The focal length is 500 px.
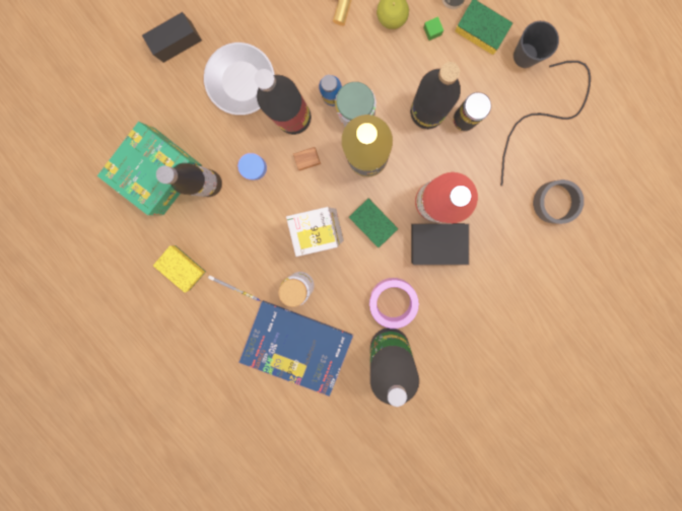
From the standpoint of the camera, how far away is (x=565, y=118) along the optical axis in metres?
1.04

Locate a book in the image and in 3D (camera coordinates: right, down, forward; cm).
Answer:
(295, 348), at (-9.8, 20.4, 110.8)

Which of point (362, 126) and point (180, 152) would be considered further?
point (180, 152)

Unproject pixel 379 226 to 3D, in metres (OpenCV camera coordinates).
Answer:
(0.081, -0.061, 1.059)

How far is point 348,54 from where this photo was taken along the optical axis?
41.98 inches

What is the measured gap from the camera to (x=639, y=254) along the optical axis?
106.3cm

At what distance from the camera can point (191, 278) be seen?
1.10m

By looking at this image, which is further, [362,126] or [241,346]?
[241,346]

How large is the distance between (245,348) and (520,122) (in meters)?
0.77

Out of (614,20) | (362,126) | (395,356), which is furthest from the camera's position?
(614,20)

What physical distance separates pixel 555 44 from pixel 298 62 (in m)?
0.52

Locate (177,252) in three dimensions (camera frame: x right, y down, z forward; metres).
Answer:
(-0.347, -0.005, 1.093)

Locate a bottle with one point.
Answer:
(447,199)

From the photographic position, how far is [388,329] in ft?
3.59

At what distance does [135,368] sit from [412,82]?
2.872 ft

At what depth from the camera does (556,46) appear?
950 mm

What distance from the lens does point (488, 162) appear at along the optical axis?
3.500ft

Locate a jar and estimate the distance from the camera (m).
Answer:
(354, 101), 0.961 m

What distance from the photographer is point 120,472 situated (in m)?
1.17

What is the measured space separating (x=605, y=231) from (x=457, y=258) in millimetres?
348
